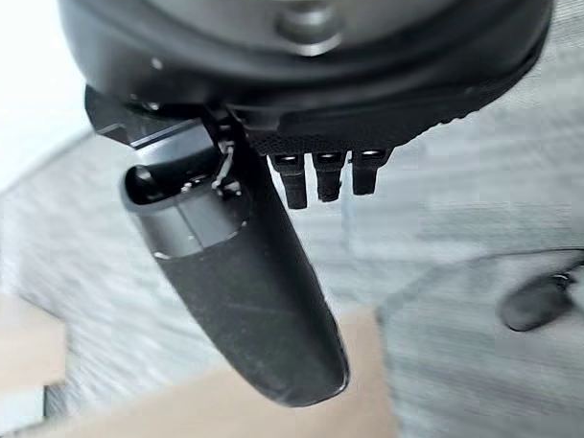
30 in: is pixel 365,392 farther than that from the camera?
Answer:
no
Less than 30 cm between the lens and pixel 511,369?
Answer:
no
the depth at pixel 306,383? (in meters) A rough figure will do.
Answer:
About 0.07 m.
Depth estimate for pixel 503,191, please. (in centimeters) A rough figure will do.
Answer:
Maybe 52 cm.
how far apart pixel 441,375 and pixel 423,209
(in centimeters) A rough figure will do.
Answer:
Straight line: 32 cm.
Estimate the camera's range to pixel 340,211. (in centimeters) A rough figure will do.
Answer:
The camera is 69 cm from pixel 340,211.
